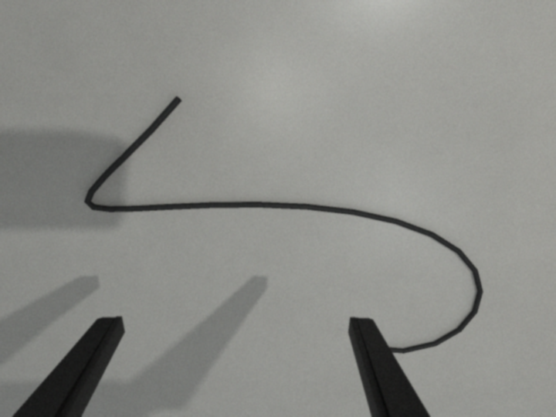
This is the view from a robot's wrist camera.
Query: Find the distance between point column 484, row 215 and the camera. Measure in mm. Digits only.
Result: 201
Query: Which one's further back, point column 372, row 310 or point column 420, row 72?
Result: point column 372, row 310
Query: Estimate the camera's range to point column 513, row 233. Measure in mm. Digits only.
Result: 206
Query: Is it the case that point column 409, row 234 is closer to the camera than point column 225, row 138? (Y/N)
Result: N
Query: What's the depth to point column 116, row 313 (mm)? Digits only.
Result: 215
